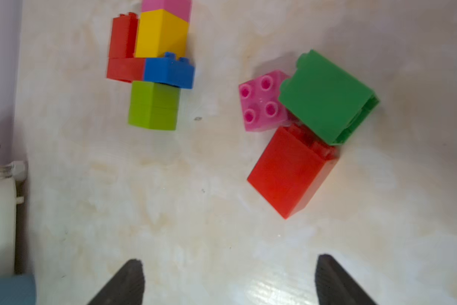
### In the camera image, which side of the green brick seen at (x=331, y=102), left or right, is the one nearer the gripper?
Left

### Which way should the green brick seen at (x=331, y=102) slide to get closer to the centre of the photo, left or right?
Left

